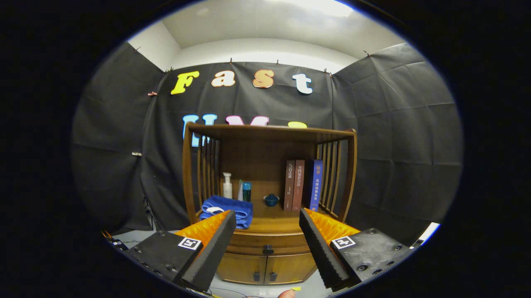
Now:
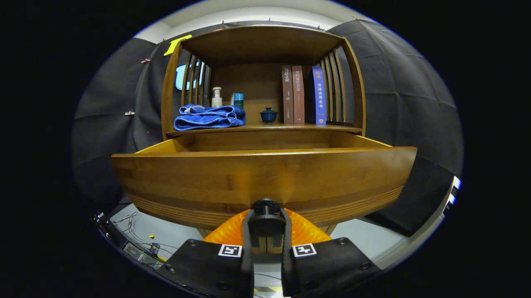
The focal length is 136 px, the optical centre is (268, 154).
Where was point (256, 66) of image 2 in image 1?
[262, 146]
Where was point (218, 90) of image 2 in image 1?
[228, 177]
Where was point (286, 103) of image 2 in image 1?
[287, 196]
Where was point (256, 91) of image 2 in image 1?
[261, 171]
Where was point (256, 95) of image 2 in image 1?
[261, 175]
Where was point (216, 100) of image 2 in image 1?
[227, 186]
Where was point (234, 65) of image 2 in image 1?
[242, 142]
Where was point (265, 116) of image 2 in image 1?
[268, 203]
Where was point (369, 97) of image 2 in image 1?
[364, 163]
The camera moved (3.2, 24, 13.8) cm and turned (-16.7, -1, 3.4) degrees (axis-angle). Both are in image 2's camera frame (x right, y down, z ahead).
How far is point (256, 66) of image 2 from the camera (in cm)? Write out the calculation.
In image 1: (262, 146)
Lens distortion: too large to triangulate
Depth by eye ~ 52.8 cm
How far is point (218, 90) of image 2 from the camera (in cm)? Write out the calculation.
In image 1: (228, 177)
Lens distortion: too large to triangulate
Depth by eye ~ 45.1 cm
